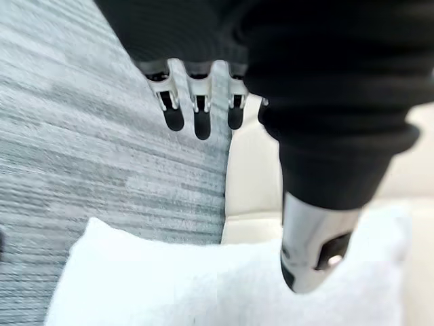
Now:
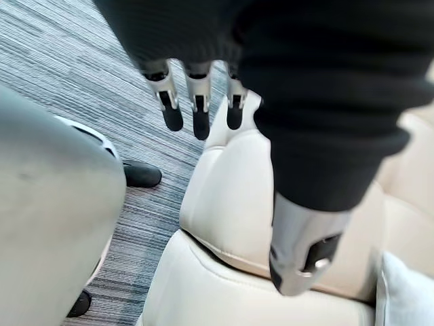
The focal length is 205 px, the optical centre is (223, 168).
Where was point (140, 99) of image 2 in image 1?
[118, 159]
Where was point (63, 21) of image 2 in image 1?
out of view
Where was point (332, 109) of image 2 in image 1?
on the gripper
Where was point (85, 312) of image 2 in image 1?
out of view
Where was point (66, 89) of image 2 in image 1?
out of view
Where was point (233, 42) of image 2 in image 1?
on the gripper
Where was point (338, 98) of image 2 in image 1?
on the gripper
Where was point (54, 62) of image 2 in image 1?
out of view
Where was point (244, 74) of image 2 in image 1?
on the gripper
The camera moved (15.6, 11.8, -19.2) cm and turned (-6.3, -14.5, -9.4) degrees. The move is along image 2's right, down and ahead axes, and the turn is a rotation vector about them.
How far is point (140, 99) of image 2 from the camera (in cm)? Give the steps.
In image 1: (118, 159)
Lens distortion: small
Corrected for the turn = (118, 159) rotated by (6.3, 14.5, 9.4) degrees = (180, 126)
Parallax in x = 180 - 140 = 40 px
Pixels from centre = 180 - 223 = -43 px
Depth = (focal length * move right - pixels from centre * move ahead) / parallax = (205 * 15.6 - (-43) * (-19.2)) / 40 = (3198 - 825.6) / 40 = 2372.4 / 40 = 59.3 cm
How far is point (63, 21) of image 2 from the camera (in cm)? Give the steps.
In image 1: out of view, so can't triangulate
Depth by eye ~ 54.3 cm
